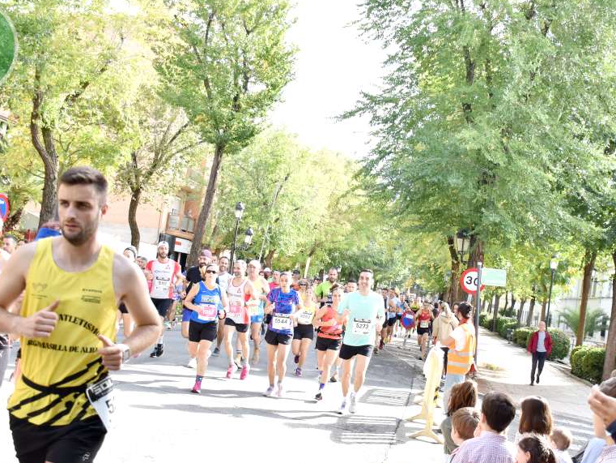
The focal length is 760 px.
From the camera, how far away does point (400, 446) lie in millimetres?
9420

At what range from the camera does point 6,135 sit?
37796 mm

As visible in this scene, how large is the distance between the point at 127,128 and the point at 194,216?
38.8 metres

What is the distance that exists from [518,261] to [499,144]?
11174 millimetres

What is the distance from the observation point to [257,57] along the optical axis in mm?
29420

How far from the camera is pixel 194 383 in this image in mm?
11198

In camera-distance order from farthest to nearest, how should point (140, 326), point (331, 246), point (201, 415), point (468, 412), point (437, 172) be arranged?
point (331, 246)
point (437, 172)
point (201, 415)
point (468, 412)
point (140, 326)

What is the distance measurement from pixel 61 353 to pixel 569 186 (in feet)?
59.7

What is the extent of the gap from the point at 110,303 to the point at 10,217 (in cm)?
3792

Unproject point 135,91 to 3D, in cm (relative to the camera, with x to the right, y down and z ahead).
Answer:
(-561, -457, 2544)

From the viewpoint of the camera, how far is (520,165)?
59.9ft

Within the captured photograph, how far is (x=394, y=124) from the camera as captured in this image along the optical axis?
70.4ft

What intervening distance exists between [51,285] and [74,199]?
16.6 inches

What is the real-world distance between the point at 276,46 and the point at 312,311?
17623 millimetres

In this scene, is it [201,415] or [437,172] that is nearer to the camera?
[201,415]

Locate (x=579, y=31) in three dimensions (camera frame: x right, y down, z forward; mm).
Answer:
(7026, -5186, 19352)

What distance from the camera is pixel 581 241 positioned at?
74.6 feet

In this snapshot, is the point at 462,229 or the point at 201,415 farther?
the point at 462,229

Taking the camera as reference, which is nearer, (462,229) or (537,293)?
(462,229)

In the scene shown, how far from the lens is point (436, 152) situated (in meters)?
18.9

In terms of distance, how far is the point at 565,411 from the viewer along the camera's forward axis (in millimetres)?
16781

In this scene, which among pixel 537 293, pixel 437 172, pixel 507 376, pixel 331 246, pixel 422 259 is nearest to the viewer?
pixel 437 172

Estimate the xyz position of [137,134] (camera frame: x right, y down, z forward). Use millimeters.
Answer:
(-6250, -3561, 28544)
